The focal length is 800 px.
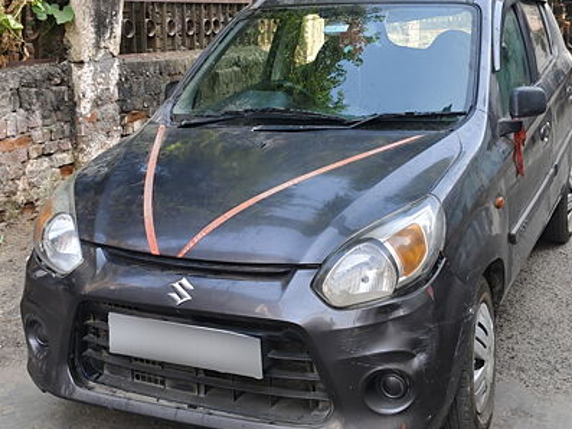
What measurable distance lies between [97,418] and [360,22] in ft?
7.05

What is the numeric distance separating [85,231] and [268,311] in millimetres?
804

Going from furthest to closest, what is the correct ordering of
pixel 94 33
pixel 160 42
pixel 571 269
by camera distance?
pixel 160 42 → pixel 94 33 → pixel 571 269

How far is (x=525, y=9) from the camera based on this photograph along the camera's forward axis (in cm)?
446

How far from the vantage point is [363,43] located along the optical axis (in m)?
3.75

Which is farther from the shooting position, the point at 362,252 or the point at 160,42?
the point at 160,42

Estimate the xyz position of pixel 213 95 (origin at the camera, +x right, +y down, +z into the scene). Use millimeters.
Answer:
(-346, -573, 3851)

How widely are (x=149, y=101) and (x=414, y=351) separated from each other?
4967mm

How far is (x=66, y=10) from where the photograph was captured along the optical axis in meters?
5.95

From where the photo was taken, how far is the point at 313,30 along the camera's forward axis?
3.94 metres

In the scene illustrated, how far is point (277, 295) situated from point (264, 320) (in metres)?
0.08

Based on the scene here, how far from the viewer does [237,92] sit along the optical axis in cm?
382

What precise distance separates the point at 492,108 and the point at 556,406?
126 centimetres

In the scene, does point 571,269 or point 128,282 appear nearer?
point 128,282

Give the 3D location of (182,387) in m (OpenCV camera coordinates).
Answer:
(-0.35, 0.58, 2.75)

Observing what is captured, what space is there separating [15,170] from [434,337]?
4018 mm

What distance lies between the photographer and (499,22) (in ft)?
12.3

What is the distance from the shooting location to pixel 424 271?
102 inches

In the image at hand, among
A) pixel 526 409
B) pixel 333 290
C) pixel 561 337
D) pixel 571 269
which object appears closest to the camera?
pixel 333 290

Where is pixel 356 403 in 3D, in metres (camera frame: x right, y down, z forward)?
(0.22, 0.59, 2.54)

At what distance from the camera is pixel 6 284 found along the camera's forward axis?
4.77 metres

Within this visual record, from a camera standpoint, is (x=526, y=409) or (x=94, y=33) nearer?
(x=526, y=409)

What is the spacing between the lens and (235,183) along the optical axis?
2907 millimetres
